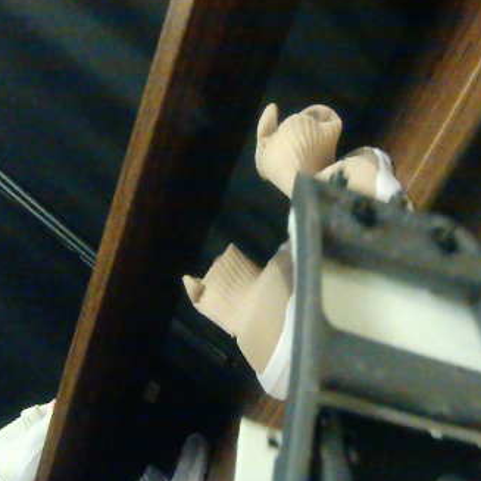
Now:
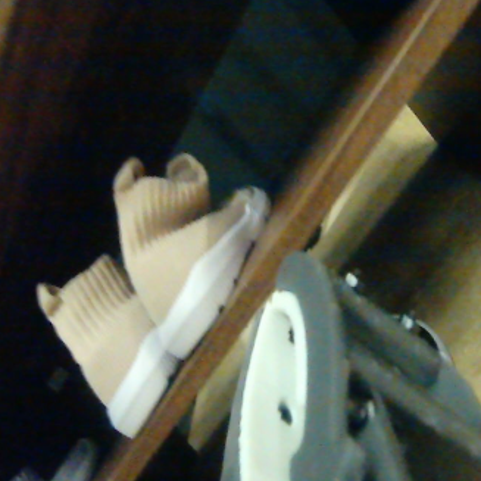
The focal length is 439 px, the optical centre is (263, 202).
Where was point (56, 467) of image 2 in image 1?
[175, 461]
